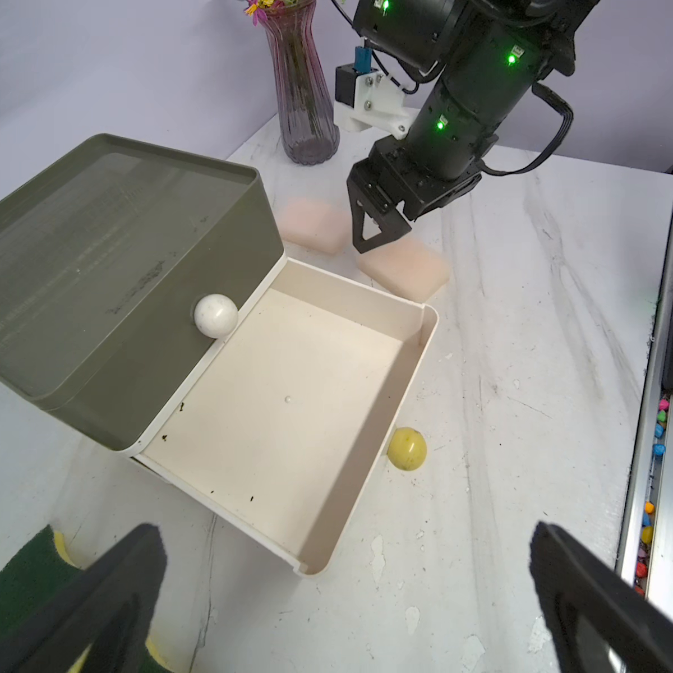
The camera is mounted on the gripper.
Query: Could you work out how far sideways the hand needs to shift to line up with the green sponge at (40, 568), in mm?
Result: 274 mm to the left
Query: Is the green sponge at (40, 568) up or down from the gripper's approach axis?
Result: down
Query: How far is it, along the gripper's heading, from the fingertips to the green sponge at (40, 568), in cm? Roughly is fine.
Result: 15 cm
